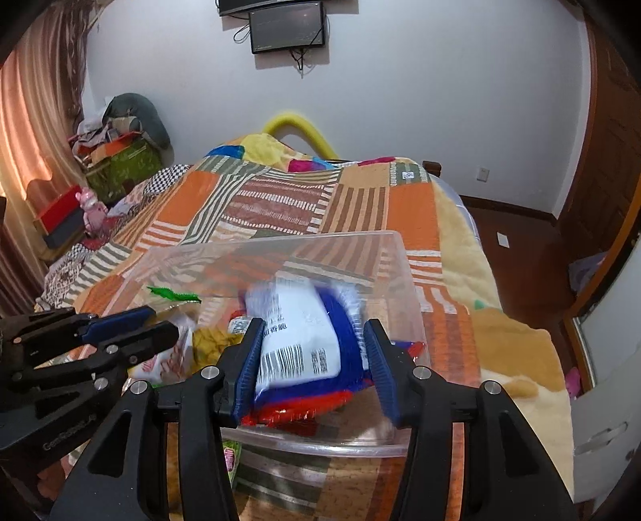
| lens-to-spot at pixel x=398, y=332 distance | 16 centimeters |
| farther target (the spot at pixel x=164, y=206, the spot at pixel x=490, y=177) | the spot at pixel x=490, y=177 |
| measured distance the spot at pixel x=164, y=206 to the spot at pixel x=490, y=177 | 179 centimeters |
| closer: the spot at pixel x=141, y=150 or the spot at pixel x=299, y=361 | the spot at pixel x=299, y=361 |
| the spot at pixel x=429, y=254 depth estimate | 37 centimeters |
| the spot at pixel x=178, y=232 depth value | 50 centimeters |
